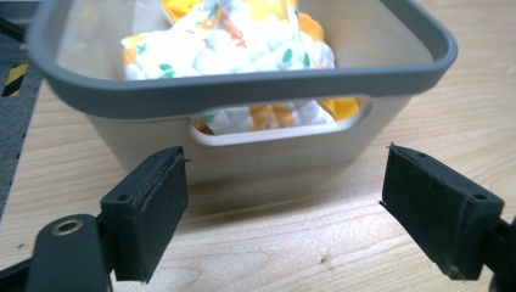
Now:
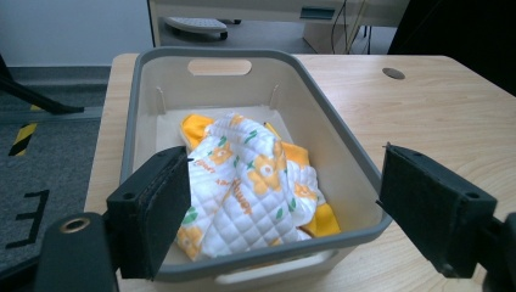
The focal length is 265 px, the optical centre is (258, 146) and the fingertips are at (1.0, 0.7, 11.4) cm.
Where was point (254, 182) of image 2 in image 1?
[252, 6]
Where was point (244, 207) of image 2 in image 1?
[235, 38]
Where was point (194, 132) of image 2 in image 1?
[179, 9]
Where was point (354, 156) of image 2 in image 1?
[402, 18]
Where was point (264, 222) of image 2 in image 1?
[266, 65]
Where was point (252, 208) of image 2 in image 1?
[248, 40]
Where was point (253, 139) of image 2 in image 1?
out of view
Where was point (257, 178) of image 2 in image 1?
[256, 2]
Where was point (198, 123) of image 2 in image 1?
[186, 4]
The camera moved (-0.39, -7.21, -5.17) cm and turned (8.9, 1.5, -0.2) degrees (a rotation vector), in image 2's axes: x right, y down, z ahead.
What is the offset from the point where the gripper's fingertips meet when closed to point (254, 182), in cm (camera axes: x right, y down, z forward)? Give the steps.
Match in image 1: (252, 6)
Lens distortion: small
Without the rotation = (252, 6) rotated by (-8.9, -1.5, 0.2) degrees = (246, 55)
Disparity in y = 55 - 182 = -127 px
Pixels from centre = 55 - 146 = -91 px
Depth = (focal length * move down - pixels from centre * move ahead) / disparity = (265 * (-7.21) - (-91) * (-5.17)) / (-127) = (-1910.65 - 470.47) / (-127) = -2381.12 / (-127) = 18.7 cm
Right of the camera = (x - centre x) * depth / focal length = (254 - 258) * 18.7 / 265 = -0.3 cm
Down from the camera = (y - centre y) * depth / focal length = (182 - 146) * 18.7 / 265 = 2.5 cm
Offset = (right, down, depth) - fingertips = (-0.3, 2.5, 18.7) - (1.0, 0.7, 11.4) = (-1.3, 1.8, 7.3) cm
Would closing now pinch that exact spot? no
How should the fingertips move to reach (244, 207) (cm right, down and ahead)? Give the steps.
Match in image 1: (235, 38)
Lens distortion: small
Without the rotation = (235, 38) rotated by (-8.9, -1.5, 0.2) degrees = (230, 83)
Disparity in y = 83 - 207 = -124 px
Pixels from centre = 83 - 146 = -63 px
Depth = (focal length * move down - pixels from centre * move ahead) / disparity = (265 * (-7.21) - (-63) * (-5.17)) / (-124) = (-1910.65 - 325.71) / (-124) = -2236.36 / (-124) = 18.0 cm
Right of the camera = (x - centre x) * depth / focal length = (244 - 258) * 18.0 / 265 = -1.0 cm
Down from the camera = (y - centre y) * depth / focal length = (207 - 146) * 18.0 / 265 = 4.1 cm
Offset = (right, down, depth) - fingertips = (-1.0, 4.1, 18.0) - (1.0, 0.7, 11.4) = (-2.0, 3.4, 6.6) cm
Would closing now pinch that exact spot? no
